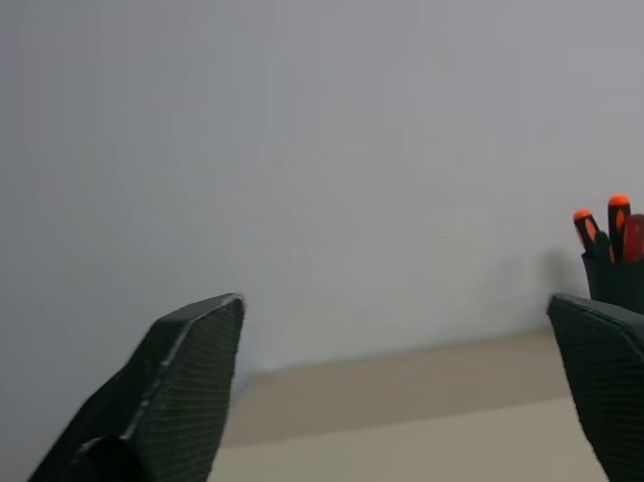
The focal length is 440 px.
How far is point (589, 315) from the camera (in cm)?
8.4
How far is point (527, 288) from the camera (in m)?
0.610
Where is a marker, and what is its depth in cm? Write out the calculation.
Location: (618, 205)
Edge pixels: (619, 195), (619, 261)
Size in pixels = 261 - 195 = 66 px
Actual size ≈ 7.8 cm
Depth = focal length · actual size / size in pixels = 440 · 7.8 / 66 = 52.0 cm
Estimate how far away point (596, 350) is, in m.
0.081
